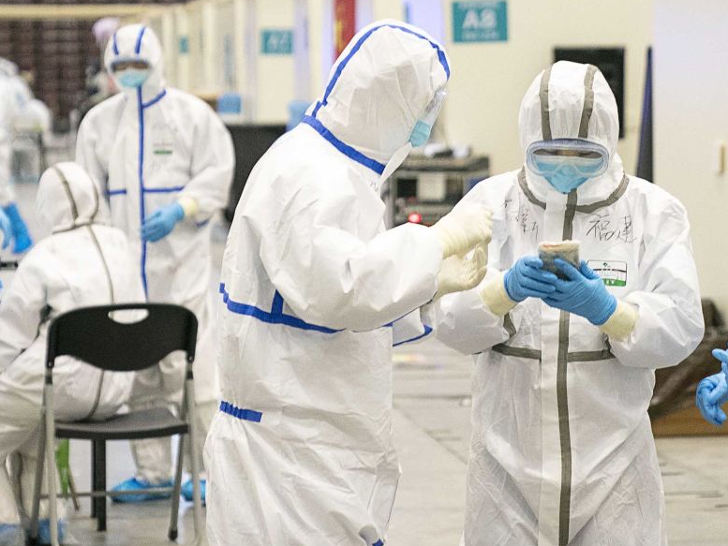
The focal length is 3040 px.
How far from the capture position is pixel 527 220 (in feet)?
18.9

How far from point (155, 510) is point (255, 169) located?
5.54 m

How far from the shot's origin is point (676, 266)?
5580mm

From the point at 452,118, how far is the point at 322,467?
646 inches

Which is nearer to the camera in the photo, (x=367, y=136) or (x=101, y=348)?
(x=367, y=136)

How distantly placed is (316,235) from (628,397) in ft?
3.12

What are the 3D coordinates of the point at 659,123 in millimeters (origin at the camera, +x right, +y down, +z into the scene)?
(1433, -728, 14795)

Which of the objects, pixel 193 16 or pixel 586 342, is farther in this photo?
pixel 193 16

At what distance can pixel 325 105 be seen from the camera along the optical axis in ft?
17.3

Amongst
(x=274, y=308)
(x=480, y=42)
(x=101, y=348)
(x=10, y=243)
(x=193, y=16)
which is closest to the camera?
(x=274, y=308)

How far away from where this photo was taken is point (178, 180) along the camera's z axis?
11.7 metres

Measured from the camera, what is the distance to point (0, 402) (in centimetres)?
942

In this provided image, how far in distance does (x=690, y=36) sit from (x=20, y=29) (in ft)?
138

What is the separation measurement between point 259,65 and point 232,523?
28194 millimetres

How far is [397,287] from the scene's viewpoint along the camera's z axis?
16.0 ft

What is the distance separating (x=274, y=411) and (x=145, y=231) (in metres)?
6.34

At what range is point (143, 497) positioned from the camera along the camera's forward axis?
36.2 feet

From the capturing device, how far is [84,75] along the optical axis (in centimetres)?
5570

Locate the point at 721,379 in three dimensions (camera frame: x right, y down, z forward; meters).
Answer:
(0.68, 0.20, 5.82)

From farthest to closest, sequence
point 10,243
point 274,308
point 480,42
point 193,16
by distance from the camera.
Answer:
point 193,16
point 480,42
point 10,243
point 274,308

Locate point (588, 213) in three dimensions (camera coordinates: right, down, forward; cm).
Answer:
(42, -11, 565)

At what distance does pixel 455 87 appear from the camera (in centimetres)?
2122

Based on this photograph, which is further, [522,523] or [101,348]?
[101,348]
